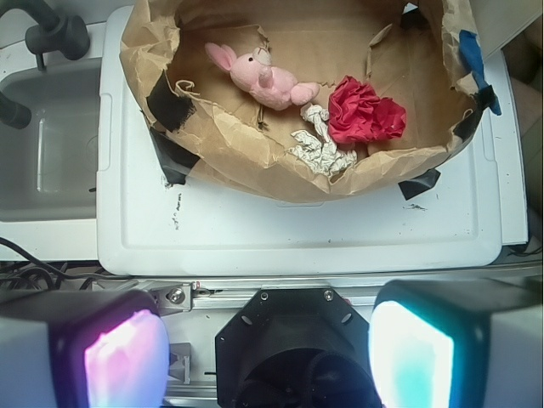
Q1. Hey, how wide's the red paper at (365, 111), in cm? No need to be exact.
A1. 6 cm.

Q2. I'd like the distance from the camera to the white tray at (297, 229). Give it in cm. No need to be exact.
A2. 27 cm.

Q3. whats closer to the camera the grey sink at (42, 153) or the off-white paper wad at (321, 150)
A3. The off-white paper wad.

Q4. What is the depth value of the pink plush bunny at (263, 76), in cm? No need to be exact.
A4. 24 cm.

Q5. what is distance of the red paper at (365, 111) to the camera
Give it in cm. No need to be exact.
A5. 23 cm.

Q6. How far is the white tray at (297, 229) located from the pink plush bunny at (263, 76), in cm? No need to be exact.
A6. 14 cm.

